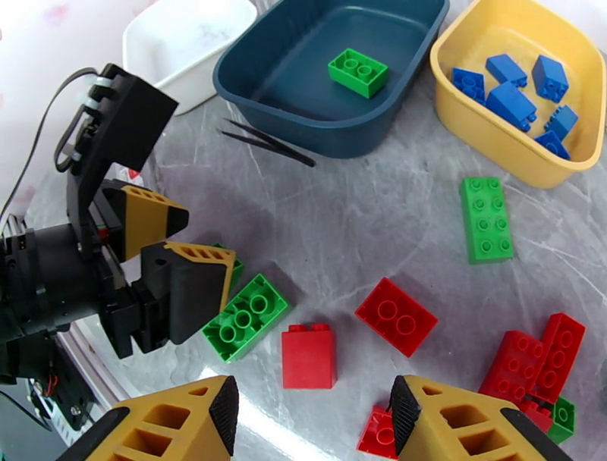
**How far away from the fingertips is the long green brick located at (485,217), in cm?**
The gap between the jaw tips and the long green brick located at (485,217) is about 18.2 cm.

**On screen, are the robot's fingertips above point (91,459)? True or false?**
True.

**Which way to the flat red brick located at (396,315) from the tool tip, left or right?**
To grasp the flat red brick located at (396,315), the jaws have to slide right.

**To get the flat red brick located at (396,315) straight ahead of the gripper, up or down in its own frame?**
In the end effector's frame, the vertical direction toward the flat red brick located at (396,315) is down.

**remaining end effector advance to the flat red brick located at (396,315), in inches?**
In the gripper's forward direction, the gap from the tips to the flat red brick located at (396,315) measures 3.8 in.

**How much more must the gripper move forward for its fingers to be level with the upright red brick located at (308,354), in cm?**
The upright red brick located at (308,354) lies ahead of the gripper tips, along the gripper axis, by 7.8 cm.

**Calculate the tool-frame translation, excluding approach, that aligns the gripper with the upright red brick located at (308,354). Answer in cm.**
To center the upright red brick located at (308,354) on the tool axis, the gripper moves 0.4 cm to the left and 7.2 cm down.

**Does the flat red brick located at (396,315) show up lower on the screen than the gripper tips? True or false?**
False.

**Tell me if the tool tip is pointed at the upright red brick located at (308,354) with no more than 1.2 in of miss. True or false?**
false

